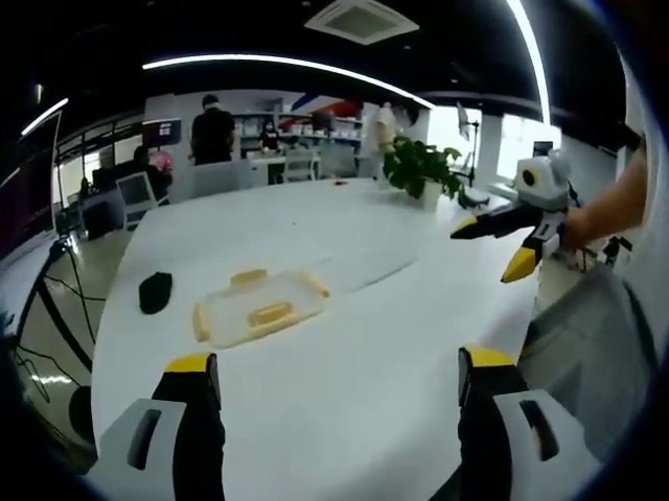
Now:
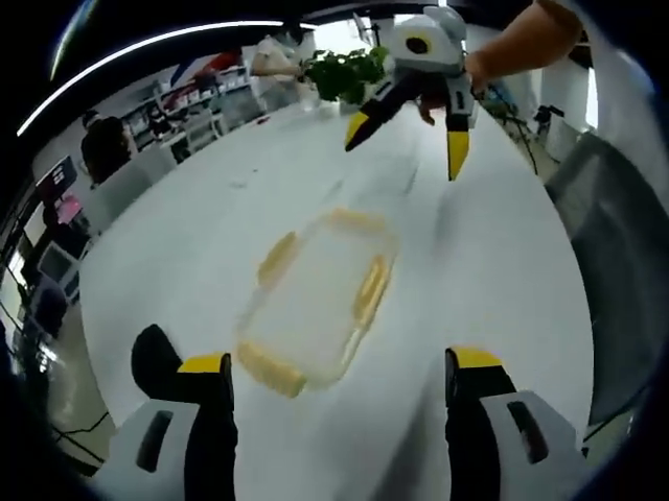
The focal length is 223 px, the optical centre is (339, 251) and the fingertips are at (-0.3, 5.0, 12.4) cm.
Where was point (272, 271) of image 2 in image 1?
[243, 284]
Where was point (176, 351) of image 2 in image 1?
[171, 290]
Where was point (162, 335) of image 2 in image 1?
[170, 281]
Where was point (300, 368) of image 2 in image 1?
[211, 332]
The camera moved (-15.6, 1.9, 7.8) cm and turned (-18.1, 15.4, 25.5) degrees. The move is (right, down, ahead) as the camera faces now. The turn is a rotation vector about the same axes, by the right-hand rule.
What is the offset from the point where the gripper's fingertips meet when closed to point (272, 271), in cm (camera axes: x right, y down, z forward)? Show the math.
In image 1: (243, 284)
Lens distortion: too large to triangulate
Depth by eye ≈ 20.9 cm
Right of the camera ≈ -6.5 cm
Down from the camera ≈ 2.0 cm
From the fingertips = (right, down, depth) - fingertips = (-6.5, 2.0, 20.9) - (-0.3, 5.0, 12.4) = (-6.2, -3.0, 8.5) cm
Would the fingertips close on that exact spot? no
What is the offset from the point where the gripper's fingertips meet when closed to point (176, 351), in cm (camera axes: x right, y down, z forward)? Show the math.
In image 1: (171, 290)
Lens distortion: too large to triangulate
Depth by eye ≈ 16.9 cm
Right of the camera ≈ -17.2 cm
Down from the camera ≈ 10.5 cm
From the fingertips = (right, down, depth) - fingertips = (-17.2, 10.5, 16.9) - (-0.3, 5.0, 12.4) = (-16.9, 5.5, 4.5) cm
Would the fingertips close on that exact spot? no
